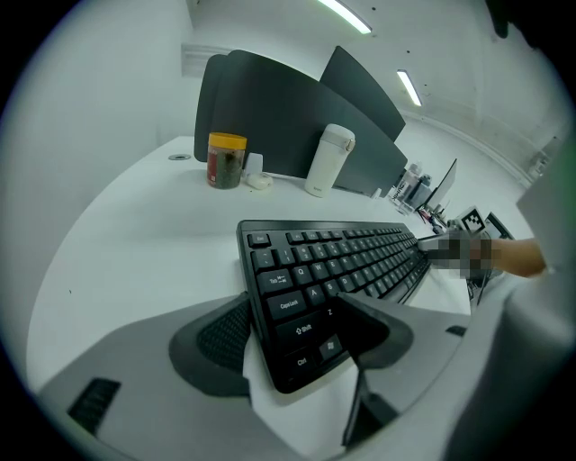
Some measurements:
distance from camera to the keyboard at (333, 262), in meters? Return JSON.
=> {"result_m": 0.124}
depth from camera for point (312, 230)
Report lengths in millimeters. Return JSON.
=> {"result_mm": 135}
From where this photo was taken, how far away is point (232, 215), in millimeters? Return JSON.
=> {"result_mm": 190}
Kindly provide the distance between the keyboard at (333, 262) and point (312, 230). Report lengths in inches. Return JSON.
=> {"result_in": 1.4}
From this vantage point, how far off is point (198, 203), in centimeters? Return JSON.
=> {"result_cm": 18.4}
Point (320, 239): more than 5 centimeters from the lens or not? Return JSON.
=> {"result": true}
